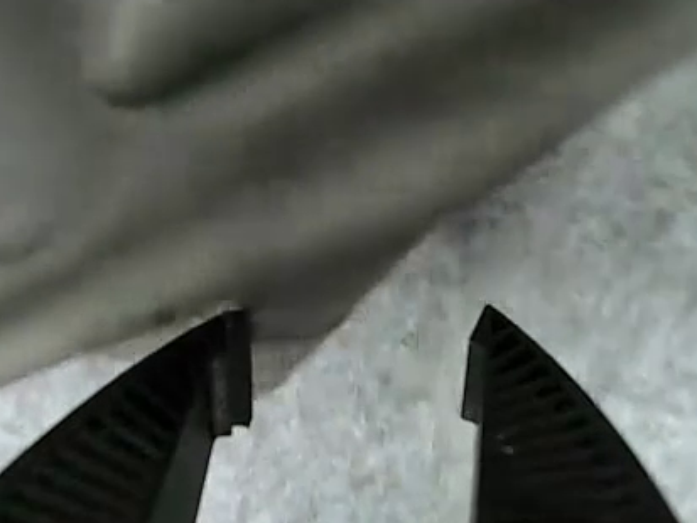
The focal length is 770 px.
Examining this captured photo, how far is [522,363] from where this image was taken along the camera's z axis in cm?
11.9

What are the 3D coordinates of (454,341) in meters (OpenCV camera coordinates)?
(0.020, 0.015, 0.149)

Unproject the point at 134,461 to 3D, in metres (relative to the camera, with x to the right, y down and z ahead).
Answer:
(-0.027, 0.025, 0.096)

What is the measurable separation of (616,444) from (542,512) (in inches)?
0.69

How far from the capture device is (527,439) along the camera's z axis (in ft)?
0.33

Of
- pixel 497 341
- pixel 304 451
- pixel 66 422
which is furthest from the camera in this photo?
pixel 304 451

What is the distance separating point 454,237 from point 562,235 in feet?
0.06

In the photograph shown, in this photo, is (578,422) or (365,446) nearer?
(578,422)

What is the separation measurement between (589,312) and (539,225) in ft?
0.07

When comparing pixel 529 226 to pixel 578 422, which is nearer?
pixel 578 422

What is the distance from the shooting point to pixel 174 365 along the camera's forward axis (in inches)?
4.65

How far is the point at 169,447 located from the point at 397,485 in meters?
0.08

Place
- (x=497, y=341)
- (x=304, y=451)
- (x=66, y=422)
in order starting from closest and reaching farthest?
(x=66, y=422) < (x=497, y=341) < (x=304, y=451)

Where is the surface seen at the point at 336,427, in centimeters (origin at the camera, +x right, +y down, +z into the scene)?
(-0.3, 3.3, 15.7)

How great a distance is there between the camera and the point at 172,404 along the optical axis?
0.11 meters

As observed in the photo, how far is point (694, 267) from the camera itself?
5.70 inches

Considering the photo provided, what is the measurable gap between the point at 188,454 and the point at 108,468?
0.048 feet

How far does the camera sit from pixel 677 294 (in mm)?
147

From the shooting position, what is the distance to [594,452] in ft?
0.33

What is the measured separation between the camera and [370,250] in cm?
13.4

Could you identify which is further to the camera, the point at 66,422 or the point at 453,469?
the point at 453,469

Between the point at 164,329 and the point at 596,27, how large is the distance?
88 mm

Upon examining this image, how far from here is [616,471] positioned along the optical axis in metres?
0.10
